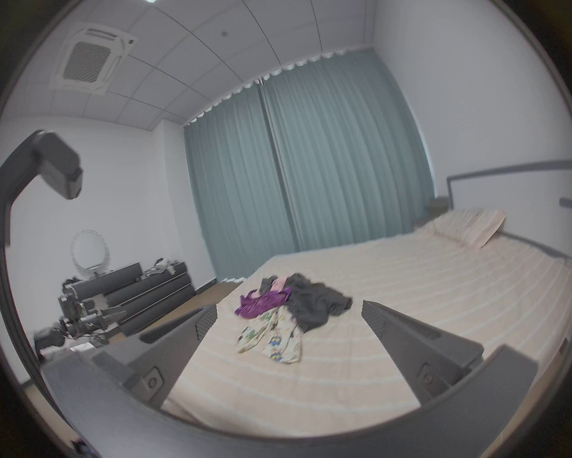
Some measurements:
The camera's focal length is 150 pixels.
| lens-to-point (311, 304) distance | 0.59 metres. |
| camera-to-point (246, 325) distance | 0.61 metres. |
| lens-to-point (286, 204) distance | 1.86 metres. |
| deeper of point (320, 212) and point (313, 297) | Point (320, 212). |
